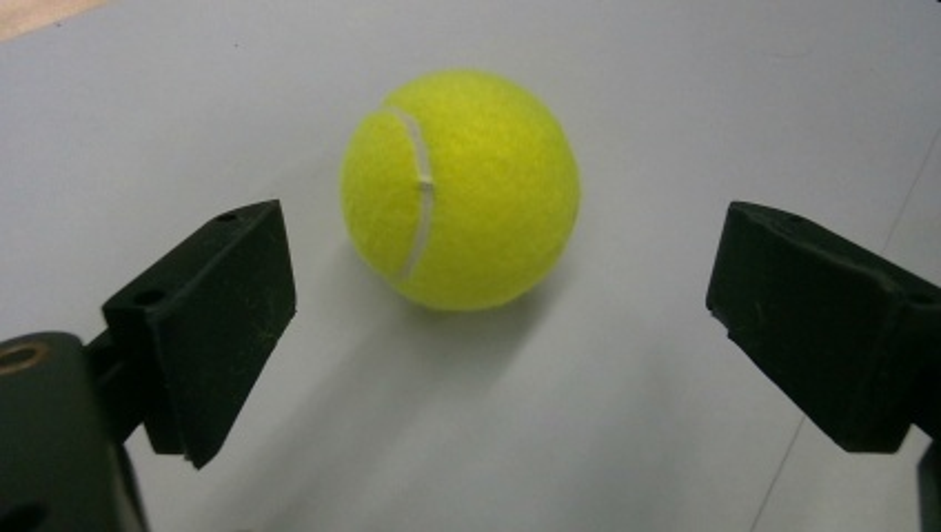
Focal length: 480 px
estimated depth of the tennis ball near x=458, y=182	10.6 cm.
the tennis ball near x=458, y=182 width (real)	6.0 cm.
